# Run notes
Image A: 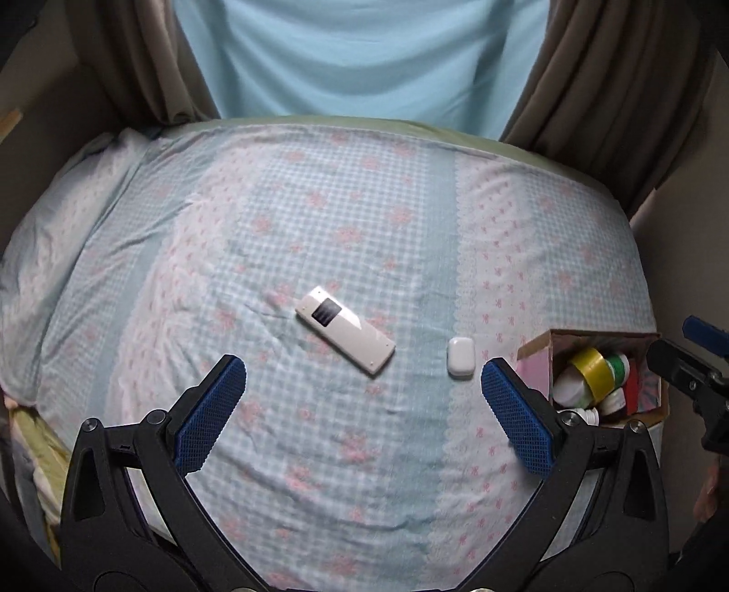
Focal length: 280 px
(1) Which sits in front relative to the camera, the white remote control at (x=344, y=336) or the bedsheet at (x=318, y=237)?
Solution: That would be the white remote control.
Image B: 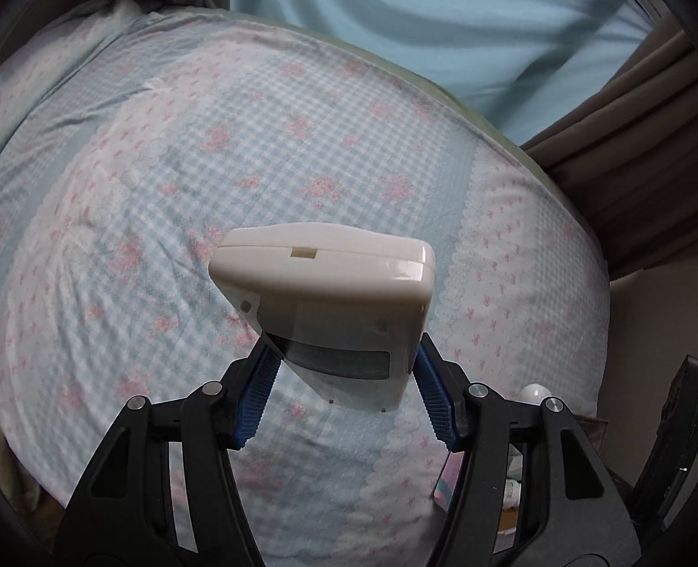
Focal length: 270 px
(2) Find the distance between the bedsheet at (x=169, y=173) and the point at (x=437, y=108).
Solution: Approximately 510mm.
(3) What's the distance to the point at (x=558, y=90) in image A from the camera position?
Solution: About 485mm.
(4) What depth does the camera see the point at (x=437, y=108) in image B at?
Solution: That's 462mm.
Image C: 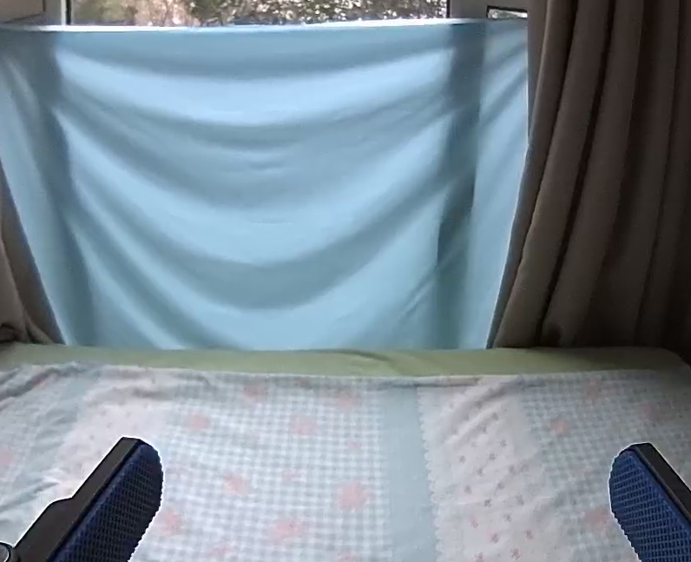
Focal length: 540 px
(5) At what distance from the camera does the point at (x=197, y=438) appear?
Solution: About 864mm from the camera.
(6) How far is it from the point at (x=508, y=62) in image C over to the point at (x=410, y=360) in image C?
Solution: Close to 653mm.
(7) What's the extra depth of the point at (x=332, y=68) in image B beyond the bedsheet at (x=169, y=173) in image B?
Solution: Estimated 128mm.
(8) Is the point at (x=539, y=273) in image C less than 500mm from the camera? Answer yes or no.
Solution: No
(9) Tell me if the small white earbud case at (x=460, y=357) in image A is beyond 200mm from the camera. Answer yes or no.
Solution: Yes
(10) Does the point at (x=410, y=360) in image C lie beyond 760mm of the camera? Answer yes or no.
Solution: Yes
